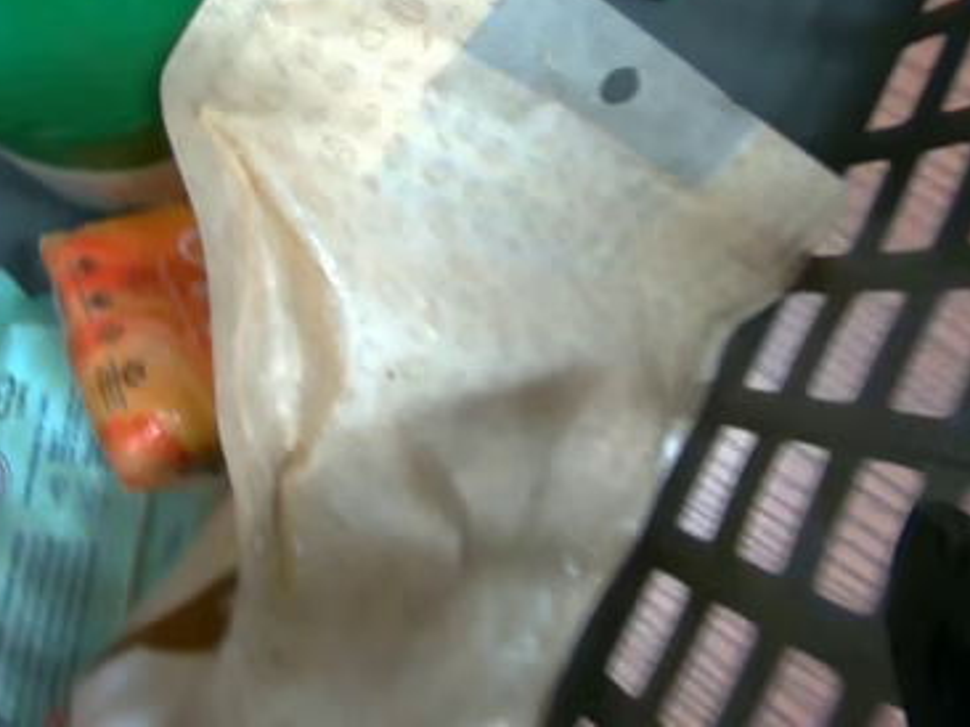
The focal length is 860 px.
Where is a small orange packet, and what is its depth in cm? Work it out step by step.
Position in the image: (125, 264)
Endpoints: (113, 218), (178, 478)
Size in the image = sqrt((178 - 113)**2 + (478 - 218)**2) = 268 px
True size ~ 5.6 cm
Distance from the camera = focal length * true size / size in the image = 860 * 5.6 / 268 = 18.0 cm
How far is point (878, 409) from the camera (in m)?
0.16
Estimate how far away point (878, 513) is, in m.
0.15
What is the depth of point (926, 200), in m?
0.18
